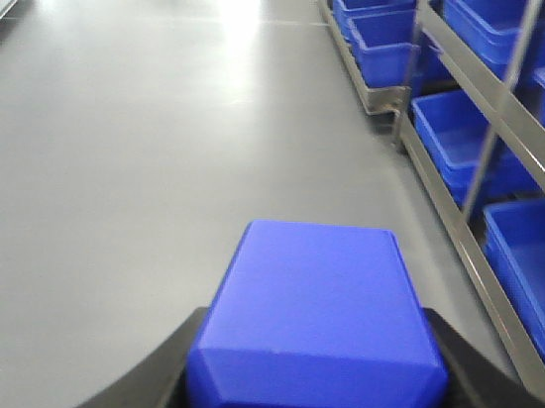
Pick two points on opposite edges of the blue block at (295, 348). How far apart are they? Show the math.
True size: about 4.6 cm
Opposite edges: (192, 348), (436, 348)
Size in the image = 436 - 192 = 244 px
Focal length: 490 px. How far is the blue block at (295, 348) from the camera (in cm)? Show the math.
Distance from the camera = focal length * true size / size in the image = 490 * 4.6 / 244 = 9.2 cm
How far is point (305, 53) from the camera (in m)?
2.73
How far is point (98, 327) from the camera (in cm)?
129.5
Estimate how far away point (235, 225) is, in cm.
162.6
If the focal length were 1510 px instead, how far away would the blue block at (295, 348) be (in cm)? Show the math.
Distance from the camera = focal length * true size / size in the image = 1510 * 4.6 / 244 = 28.5 cm
